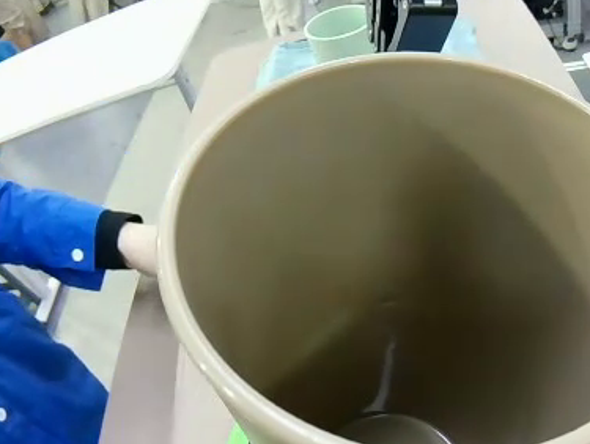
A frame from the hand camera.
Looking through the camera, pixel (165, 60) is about 120.7 centimeters away.
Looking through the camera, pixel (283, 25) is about 282.9 centimeters away.
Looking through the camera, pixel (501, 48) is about 82.7 centimeters away.
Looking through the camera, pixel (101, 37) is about 148.8 centimeters away.
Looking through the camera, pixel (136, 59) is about 127.7 centimeters away.
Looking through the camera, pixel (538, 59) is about 78.0 centimeters away.
